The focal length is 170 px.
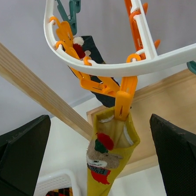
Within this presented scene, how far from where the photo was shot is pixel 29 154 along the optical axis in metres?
0.11

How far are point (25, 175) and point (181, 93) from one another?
0.56 meters

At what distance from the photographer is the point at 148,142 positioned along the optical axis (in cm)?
53.0

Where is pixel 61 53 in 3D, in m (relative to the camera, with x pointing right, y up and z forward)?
(-0.042, 0.051, 0.197)

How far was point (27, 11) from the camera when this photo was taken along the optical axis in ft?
1.45

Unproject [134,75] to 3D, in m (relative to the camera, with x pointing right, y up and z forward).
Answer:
(0.035, 0.021, 0.163)

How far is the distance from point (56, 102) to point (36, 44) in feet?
0.83

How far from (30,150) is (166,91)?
559mm

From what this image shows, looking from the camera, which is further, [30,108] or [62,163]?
[30,108]

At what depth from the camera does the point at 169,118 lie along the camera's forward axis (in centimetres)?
53.8

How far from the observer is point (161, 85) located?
0.57m

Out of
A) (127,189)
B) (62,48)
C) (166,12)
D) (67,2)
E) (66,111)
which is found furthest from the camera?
(166,12)

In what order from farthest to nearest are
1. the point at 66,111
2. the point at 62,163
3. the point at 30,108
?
the point at 30,108 → the point at 62,163 → the point at 66,111

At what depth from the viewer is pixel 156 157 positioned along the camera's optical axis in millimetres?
455

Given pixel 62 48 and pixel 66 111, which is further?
pixel 66 111

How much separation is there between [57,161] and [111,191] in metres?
0.23

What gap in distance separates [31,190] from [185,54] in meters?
0.15

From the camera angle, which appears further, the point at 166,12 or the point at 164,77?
the point at 164,77

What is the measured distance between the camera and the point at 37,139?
0.399ft

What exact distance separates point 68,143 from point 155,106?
348mm

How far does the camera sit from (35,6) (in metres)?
0.44

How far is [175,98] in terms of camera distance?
564mm

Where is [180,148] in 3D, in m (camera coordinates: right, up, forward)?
(0.044, -0.027, 0.092)
